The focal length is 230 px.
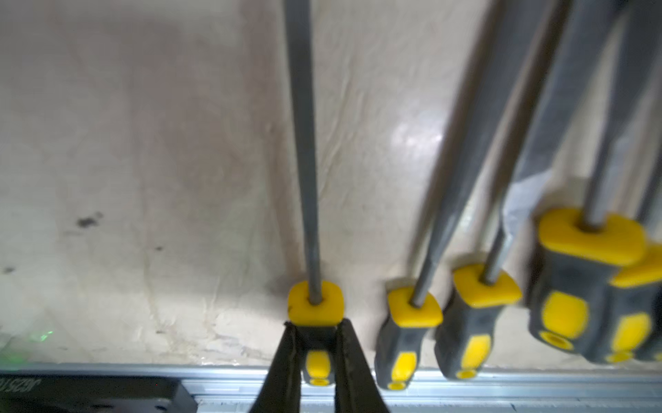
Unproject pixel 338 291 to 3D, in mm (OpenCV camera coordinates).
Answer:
(6, 29, 79)

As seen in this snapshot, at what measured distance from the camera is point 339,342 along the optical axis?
0.08 m

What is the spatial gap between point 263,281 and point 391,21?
7.6 cm

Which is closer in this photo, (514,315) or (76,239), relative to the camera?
(76,239)

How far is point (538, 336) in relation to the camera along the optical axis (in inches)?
3.21

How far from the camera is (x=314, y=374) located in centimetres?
9.0

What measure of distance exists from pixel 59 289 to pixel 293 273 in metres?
0.09

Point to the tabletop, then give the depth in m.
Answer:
(142, 142), 0.051 m

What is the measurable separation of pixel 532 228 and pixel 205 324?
122 mm

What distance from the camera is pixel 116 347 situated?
113mm

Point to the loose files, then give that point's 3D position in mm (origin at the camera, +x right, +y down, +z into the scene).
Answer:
(408, 311), at (29, 35, 77)

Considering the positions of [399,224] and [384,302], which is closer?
[399,224]

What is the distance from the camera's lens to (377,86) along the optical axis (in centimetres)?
4.4

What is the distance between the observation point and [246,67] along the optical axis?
1.66 inches

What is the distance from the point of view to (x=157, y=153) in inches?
2.06

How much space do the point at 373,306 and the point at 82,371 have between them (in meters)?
0.17

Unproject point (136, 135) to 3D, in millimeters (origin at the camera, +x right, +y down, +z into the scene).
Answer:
(-40, -13, 50)

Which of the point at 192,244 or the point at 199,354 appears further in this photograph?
the point at 199,354

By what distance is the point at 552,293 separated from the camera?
2.67 inches
